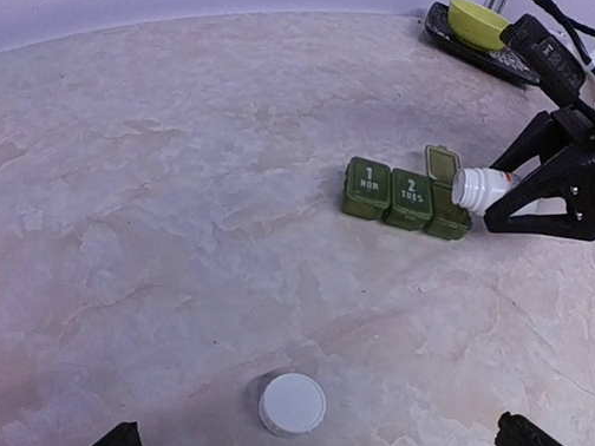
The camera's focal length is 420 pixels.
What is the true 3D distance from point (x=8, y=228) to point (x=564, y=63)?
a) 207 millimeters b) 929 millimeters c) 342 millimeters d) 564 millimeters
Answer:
c
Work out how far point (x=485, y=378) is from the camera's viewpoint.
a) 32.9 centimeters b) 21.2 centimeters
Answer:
b
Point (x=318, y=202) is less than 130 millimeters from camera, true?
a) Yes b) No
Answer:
b
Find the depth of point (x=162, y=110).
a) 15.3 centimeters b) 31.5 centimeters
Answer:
b
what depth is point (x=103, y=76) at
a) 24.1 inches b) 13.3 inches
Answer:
b
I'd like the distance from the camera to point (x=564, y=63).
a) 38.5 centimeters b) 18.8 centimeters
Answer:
b
